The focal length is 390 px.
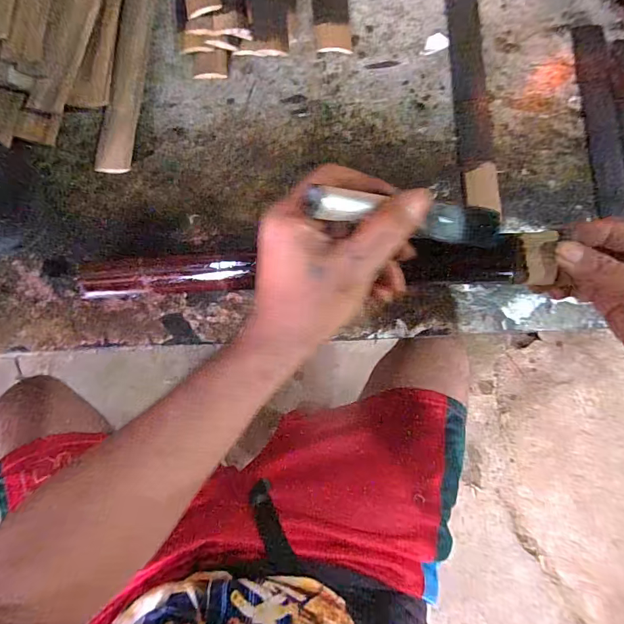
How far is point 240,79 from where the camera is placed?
458mm

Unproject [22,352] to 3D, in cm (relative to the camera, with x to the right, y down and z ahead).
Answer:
(-30.0, 3.9, 39.3)

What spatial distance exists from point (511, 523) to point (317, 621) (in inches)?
32.27

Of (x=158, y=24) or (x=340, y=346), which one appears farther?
(x=340, y=346)

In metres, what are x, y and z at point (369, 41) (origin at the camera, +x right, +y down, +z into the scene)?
(0.071, -0.348, 0.483)

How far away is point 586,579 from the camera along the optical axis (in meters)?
0.930

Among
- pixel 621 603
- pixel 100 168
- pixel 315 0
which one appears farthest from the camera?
pixel 621 603

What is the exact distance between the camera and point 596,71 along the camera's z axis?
501mm

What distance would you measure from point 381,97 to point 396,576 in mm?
540

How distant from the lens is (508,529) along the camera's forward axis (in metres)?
0.963

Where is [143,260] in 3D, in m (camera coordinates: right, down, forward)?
(-0.186, -0.060, 0.417)

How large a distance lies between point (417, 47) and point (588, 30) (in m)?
0.223

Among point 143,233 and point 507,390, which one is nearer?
point 143,233

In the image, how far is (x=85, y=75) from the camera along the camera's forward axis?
408mm

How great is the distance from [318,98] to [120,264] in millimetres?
307

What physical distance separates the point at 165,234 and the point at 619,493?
103.2 centimetres

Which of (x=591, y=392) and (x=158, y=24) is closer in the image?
(x=158, y=24)

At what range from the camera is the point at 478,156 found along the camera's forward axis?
478 mm

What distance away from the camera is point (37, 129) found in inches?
15.88

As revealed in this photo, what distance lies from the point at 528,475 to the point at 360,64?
3.092ft

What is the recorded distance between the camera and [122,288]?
41.0 cm

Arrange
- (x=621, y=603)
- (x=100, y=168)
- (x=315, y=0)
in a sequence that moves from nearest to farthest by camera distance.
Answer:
1. (x=100, y=168)
2. (x=315, y=0)
3. (x=621, y=603)

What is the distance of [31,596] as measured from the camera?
217 millimetres
